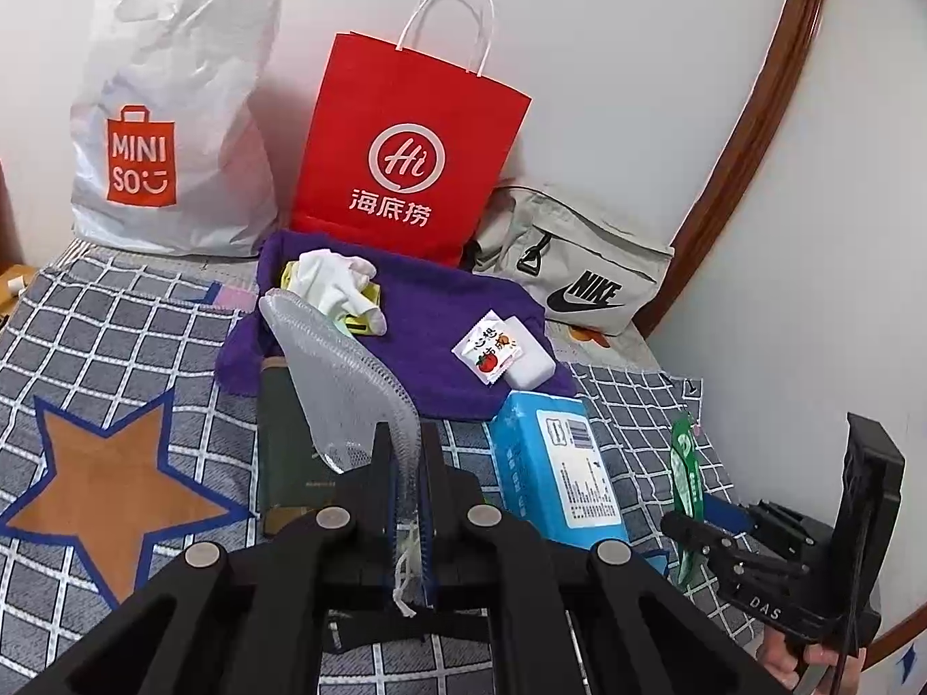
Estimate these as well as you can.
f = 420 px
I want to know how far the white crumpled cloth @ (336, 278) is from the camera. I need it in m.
I'd say 0.382m.

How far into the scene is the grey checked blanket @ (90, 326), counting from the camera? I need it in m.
I'd estimate 0.315m.

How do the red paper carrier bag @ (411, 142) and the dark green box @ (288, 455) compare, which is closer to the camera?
The dark green box is the nearer one.

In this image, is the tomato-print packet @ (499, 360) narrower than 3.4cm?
no

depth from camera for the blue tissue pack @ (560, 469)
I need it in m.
Around 0.311m.

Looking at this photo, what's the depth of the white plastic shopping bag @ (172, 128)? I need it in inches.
I'd say 11.8in.

